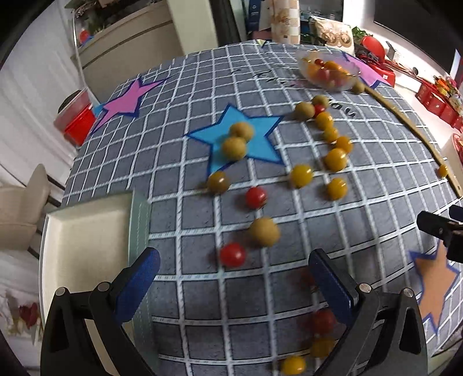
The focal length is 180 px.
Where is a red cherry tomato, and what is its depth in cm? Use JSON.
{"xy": [232, 253], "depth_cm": 13.5}
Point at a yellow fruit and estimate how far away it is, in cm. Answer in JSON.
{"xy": [335, 159], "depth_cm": 16.0}
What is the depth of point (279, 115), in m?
0.22
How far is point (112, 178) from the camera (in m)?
0.21
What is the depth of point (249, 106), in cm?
23.5
